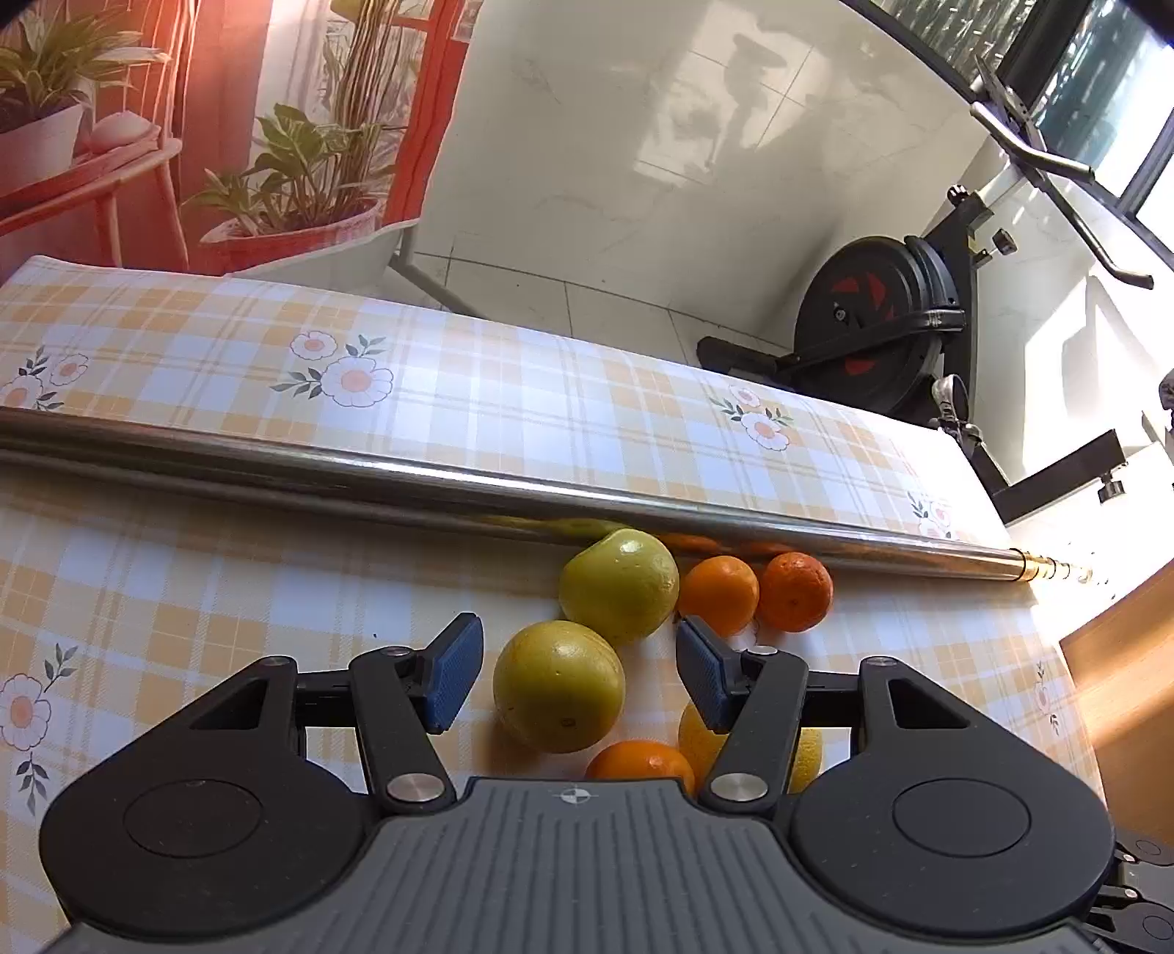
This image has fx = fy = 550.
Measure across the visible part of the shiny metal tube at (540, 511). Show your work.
Physical size ≈ 2.6 cm
Edges: (537, 540), (545, 481)
Size in pixels = sqrt((545 - 537)^2 + (540 - 481)^2) = 60 px
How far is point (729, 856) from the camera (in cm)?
4.8
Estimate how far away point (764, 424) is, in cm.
38.0
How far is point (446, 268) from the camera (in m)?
1.213
